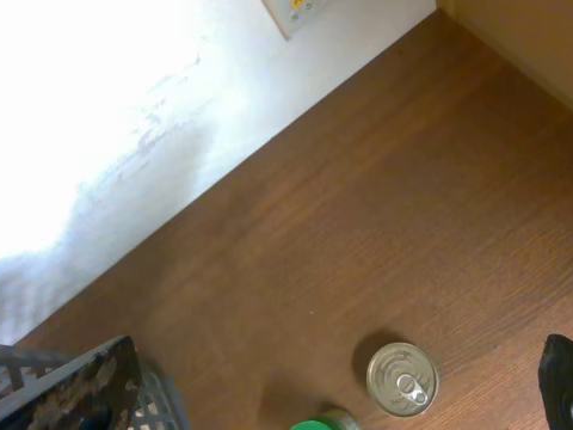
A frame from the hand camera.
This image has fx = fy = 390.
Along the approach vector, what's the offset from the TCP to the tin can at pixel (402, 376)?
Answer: 0.231 m
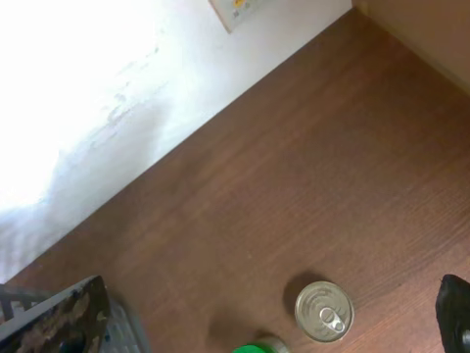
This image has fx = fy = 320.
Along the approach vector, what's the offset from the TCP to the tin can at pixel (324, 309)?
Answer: 0.231 m
